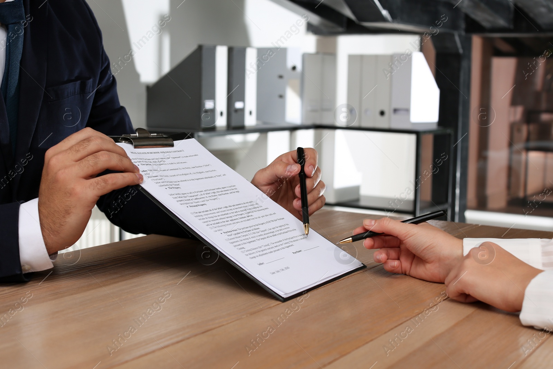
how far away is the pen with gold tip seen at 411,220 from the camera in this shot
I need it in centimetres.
The pen with gold tip seen at 411,220 lies at roughly 97.6 cm from the camera.
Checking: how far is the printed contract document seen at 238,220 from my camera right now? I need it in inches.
In this image, the depth of the printed contract document seen at 238,220 is roughly 36.2 in.
